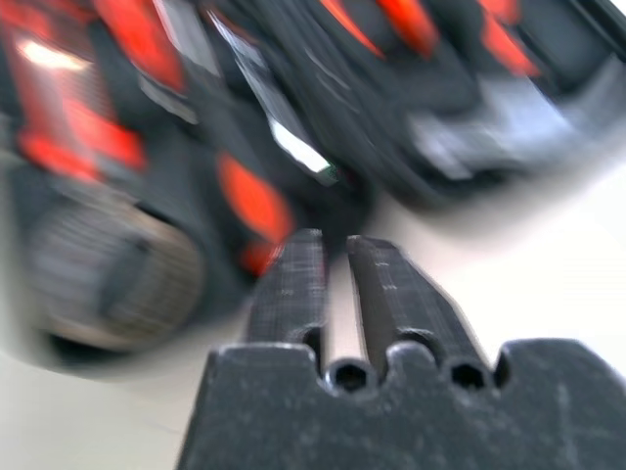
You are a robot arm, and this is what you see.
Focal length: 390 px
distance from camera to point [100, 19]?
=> The depth is 0.181 m.
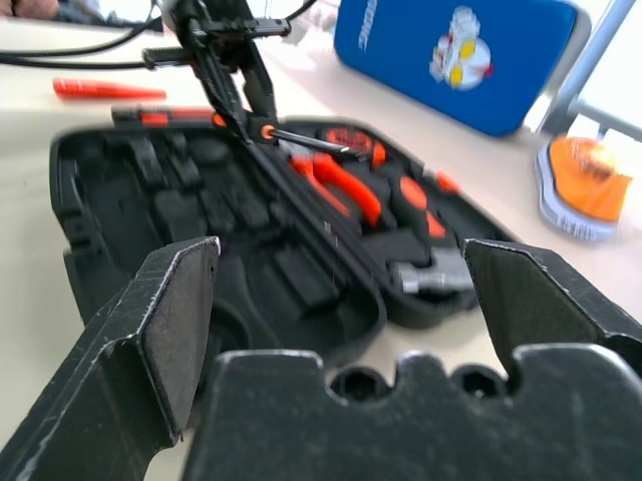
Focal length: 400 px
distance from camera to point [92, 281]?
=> The depth is 0.187 m.
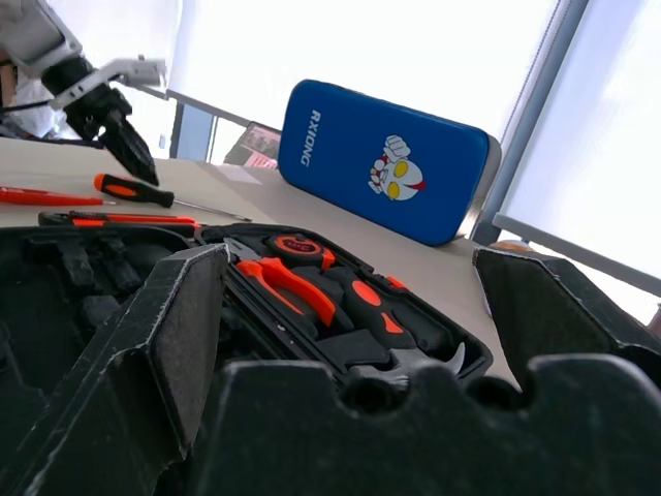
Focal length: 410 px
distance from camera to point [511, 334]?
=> The depth is 0.085 m.
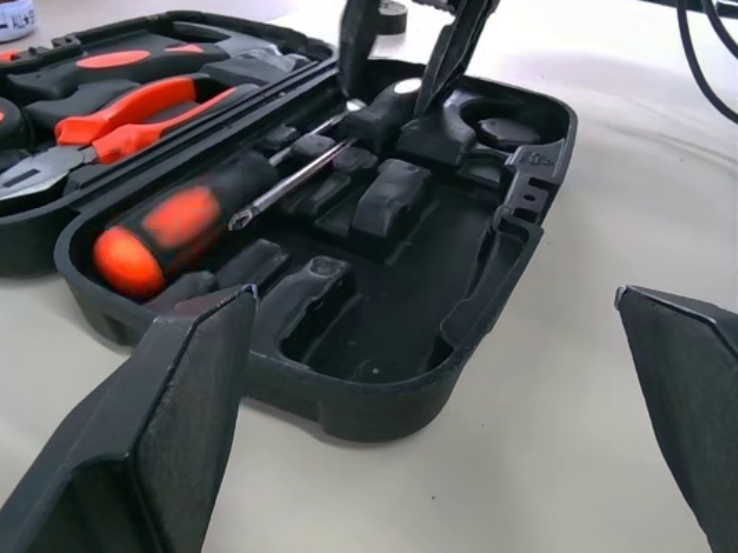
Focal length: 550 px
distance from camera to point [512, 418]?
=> The depth is 0.163 m.
